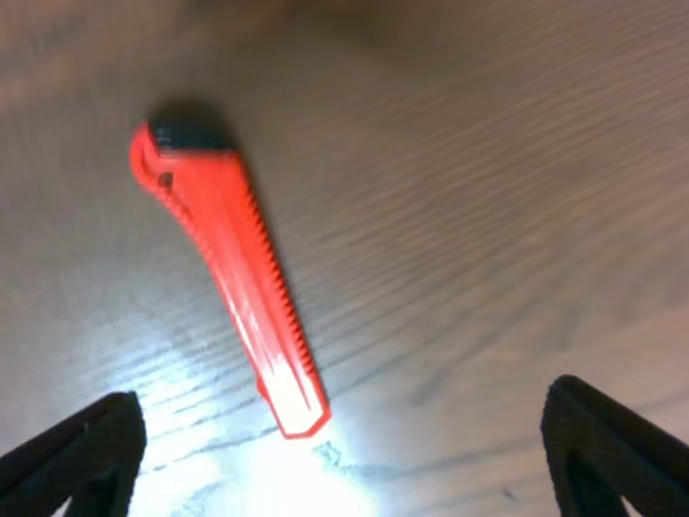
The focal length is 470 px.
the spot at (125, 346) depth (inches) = 7.6
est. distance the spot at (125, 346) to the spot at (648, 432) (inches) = 7.2
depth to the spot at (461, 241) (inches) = 8.3
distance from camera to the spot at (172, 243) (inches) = 7.4
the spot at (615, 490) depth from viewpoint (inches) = 2.9
